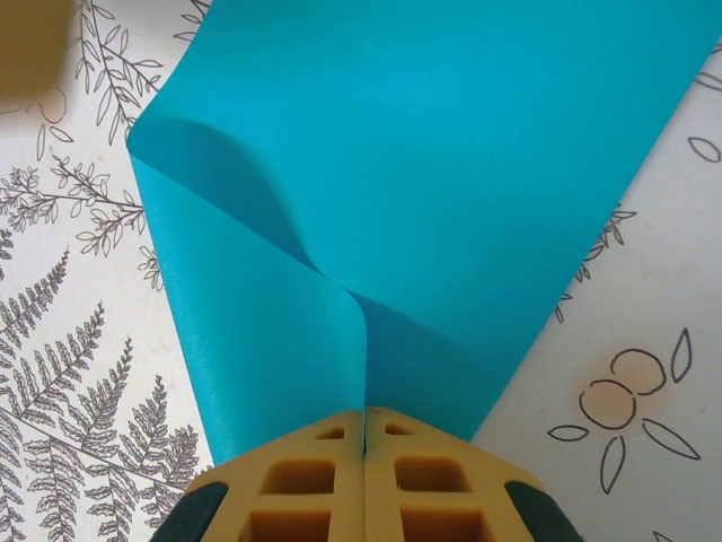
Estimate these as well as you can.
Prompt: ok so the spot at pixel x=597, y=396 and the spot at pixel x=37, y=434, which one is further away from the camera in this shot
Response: spot at pixel x=37, y=434

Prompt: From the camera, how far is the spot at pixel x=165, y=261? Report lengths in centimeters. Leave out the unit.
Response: 11

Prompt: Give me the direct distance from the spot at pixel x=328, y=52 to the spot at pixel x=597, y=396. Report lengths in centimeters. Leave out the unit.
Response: 9

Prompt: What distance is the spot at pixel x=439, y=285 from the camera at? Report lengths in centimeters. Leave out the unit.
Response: 9

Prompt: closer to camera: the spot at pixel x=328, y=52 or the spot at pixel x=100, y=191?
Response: spot at pixel x=328, y=52

